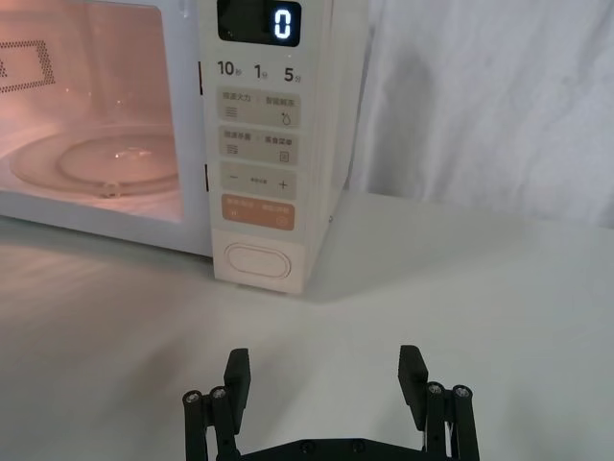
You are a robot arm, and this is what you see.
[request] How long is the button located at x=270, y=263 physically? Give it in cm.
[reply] Roughly 5.7cm.
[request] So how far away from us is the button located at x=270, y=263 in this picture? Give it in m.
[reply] Estimated at 0.316m.
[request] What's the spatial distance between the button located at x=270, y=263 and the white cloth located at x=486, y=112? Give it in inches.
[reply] It comes to 16.3in.
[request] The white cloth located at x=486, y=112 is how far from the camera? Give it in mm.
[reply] 536mm, roughly.
